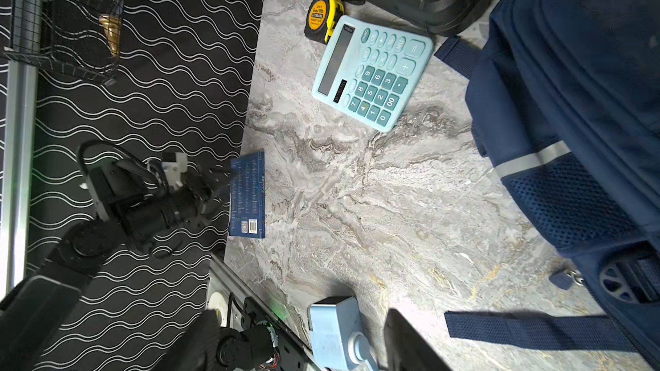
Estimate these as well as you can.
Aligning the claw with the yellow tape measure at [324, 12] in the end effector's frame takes 3 centimetres right and 15 centimetres up.
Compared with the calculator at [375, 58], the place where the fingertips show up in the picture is lower.
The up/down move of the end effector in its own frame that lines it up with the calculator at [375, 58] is 9 centimetres up.
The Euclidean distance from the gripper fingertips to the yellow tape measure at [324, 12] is 45 centimetres.
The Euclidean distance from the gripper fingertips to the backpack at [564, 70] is 25 centimetres.
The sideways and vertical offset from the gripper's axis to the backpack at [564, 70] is 20 centimetres right and 8 centimetres up.
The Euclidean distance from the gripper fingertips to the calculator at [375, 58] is 35 centimetres.
